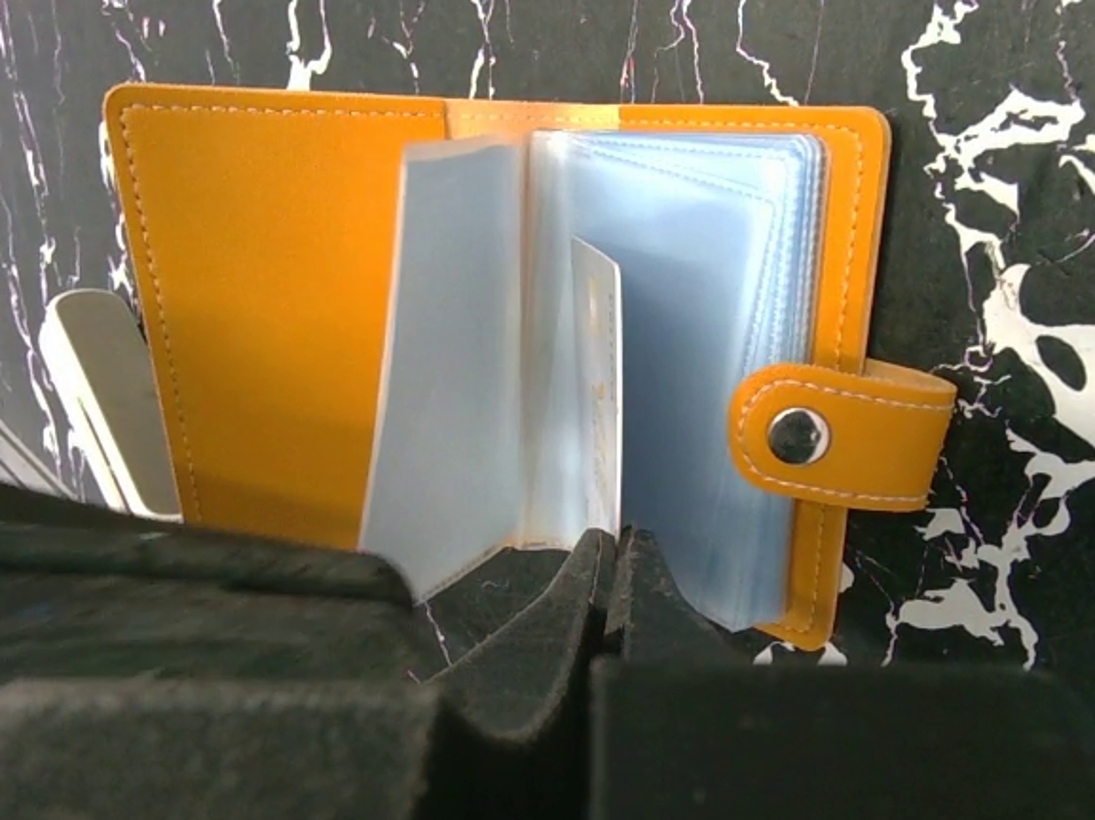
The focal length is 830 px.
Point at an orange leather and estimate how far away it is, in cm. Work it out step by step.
Location: (885, 405)
Edge pixels: (734, 407), (937, 452)
Apparent size = √((937 − 734)² + (452 − 407)²) = 208 px
True size ≈ 3.4 cm
Depth = focal length × true size ÷ apparent size = 830 × 3.4 ÷ 208 = 13.6 cm
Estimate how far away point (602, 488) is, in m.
0.170
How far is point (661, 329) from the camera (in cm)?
16.1
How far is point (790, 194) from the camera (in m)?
0.138
